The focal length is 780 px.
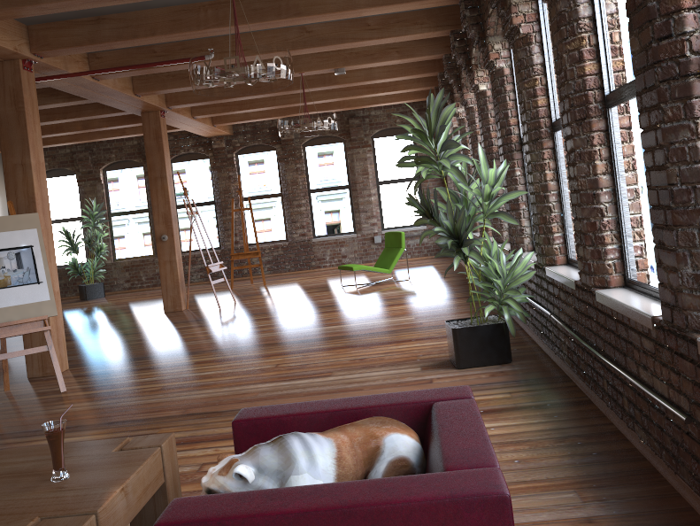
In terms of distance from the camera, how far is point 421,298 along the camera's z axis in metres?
10.2

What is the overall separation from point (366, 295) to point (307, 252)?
18.5 feet

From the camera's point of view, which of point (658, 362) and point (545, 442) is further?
point (545, 442)

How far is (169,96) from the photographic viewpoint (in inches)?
465

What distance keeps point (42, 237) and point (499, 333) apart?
13.5 ft

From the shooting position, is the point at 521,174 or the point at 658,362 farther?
the point at 521,174

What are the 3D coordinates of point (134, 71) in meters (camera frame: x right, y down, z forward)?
(-2.48, -2.20, 8.89)

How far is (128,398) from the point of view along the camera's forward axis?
6.28 m

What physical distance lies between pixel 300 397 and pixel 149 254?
12.3 m

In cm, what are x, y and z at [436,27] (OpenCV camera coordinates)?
(97, -264, 862)

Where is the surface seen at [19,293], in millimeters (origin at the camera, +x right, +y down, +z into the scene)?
(-2843, 259, 6809)

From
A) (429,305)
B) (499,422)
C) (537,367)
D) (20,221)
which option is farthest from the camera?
(429,305)

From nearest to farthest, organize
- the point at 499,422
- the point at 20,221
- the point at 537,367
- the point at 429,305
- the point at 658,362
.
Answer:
the point at 658,362 → the point at 499,422 → the point at 537,367 → the point at 20,221 → the point at 429,305

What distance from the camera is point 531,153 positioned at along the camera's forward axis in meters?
5.79

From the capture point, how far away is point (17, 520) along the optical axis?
2.21 metres

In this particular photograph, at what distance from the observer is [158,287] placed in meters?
17.0

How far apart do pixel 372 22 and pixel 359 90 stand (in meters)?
4.41

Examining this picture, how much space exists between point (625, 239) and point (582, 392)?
113 cm

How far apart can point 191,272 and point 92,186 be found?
286cm

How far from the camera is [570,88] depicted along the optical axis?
4310 millimetres

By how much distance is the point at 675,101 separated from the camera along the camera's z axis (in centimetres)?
283

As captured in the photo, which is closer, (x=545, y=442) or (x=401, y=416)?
(x=401, y=416)

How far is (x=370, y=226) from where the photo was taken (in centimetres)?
1663
